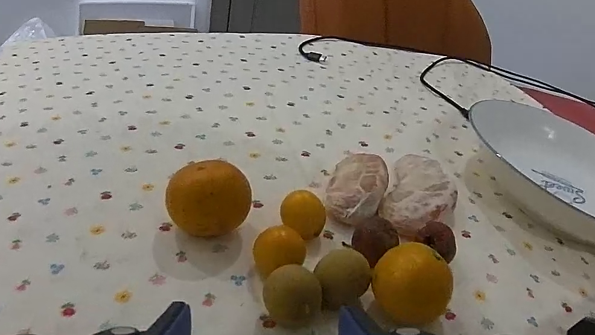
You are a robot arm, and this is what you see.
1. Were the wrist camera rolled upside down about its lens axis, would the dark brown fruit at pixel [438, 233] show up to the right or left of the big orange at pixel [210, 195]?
left
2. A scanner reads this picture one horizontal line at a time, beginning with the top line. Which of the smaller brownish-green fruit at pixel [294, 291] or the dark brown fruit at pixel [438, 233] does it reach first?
the dark brown fruit
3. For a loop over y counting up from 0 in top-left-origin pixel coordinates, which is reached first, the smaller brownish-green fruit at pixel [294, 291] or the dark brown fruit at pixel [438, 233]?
the dark brown fruit
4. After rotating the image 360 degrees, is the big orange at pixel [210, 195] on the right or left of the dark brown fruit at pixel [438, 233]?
left
